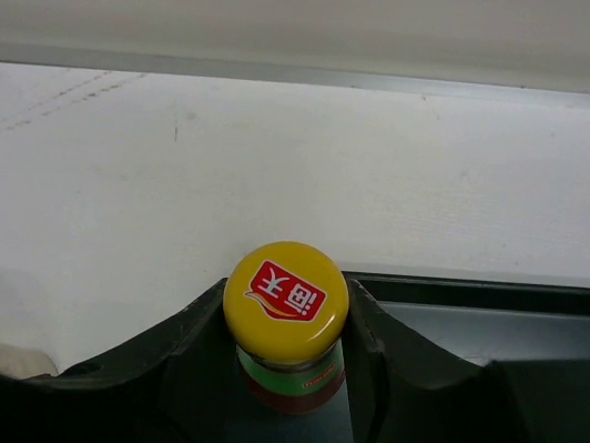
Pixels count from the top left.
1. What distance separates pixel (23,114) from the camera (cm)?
~41.2 centimetres
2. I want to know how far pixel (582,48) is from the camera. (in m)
~0.357 metres
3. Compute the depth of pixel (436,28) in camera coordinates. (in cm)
~36.1 centimetres
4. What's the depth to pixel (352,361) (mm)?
~101 millimetres
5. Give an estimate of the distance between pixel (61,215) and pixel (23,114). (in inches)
~4.7 inches
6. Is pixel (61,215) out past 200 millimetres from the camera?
yes
